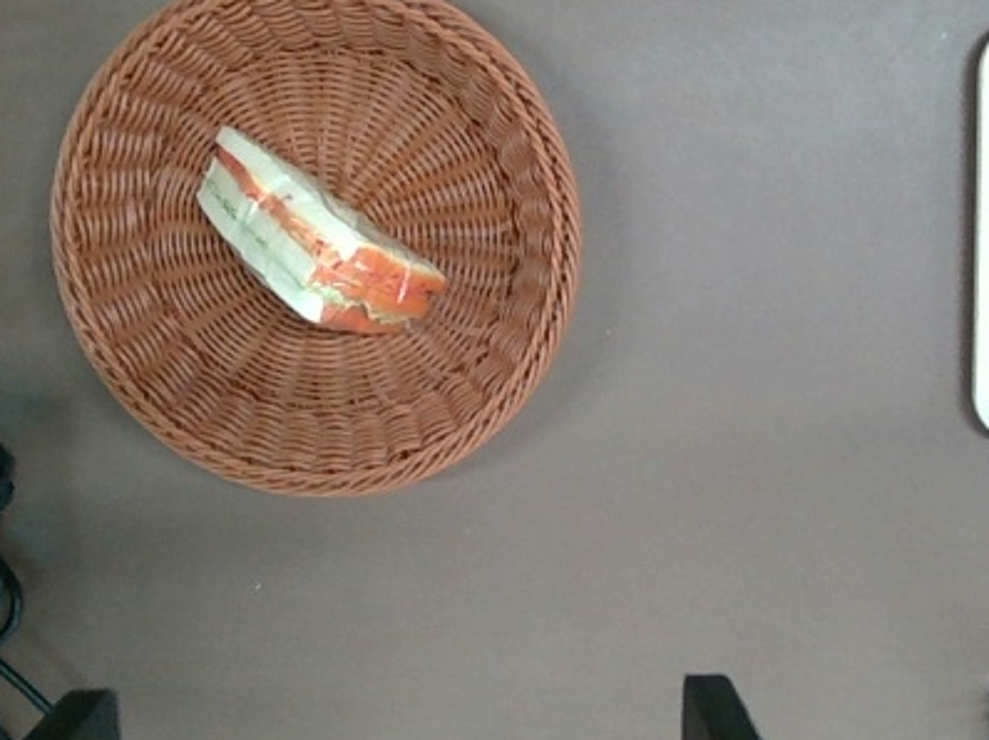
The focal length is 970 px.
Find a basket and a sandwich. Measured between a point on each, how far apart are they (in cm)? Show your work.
Basket: at (167, 351), depth ≈ 57.4 cm
Sandwich: at (319, 232), depth ≈ 47.1 cm
Gap across the image ≈ 12.9 cm
Depth gap = 57.4 − 47.1 = 10.3 cm
Straight-line distance = √(gap across the image² + depth gap²) = √(12.9² + 10.3²) = 16.5 cm
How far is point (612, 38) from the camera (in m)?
0.571
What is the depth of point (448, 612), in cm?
63.3
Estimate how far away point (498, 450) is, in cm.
61.4
